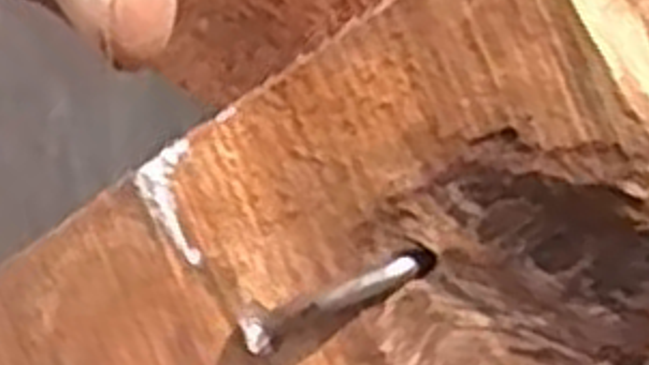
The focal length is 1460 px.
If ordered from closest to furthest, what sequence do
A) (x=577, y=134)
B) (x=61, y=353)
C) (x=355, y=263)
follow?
(x=577, y=134)
(x=355, y=263)
(x=61, y=353)

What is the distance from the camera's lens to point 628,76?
0.178 meters

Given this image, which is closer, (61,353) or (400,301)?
(400,301)

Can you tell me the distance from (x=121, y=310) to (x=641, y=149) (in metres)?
0.089

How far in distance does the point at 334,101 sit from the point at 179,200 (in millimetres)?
32

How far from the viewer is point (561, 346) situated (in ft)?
0.649

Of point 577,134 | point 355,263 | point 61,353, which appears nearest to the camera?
point 577,134

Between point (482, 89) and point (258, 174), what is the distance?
0.038 metres

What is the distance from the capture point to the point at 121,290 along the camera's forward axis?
0.226 m

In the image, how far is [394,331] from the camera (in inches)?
8.05

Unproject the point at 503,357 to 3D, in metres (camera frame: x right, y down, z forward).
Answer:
(0.025, 0.024, 0.204)

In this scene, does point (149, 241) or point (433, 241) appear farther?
point (149, 241)

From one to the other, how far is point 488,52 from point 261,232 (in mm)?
45

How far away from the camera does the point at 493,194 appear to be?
19.2cm

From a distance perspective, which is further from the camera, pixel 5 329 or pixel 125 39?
pixel 5 329

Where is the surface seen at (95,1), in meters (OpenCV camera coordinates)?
(-0.032, -0.025, 0.204)

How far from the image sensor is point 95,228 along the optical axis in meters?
0.226

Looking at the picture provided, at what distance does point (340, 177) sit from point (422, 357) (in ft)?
0.092

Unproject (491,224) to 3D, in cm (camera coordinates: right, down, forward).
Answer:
(2.2, 0.6, 19.4)

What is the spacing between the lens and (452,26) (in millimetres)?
187

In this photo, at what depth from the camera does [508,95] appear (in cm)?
18.5

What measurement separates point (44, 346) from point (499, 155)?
0.090 m

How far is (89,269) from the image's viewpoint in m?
0.229
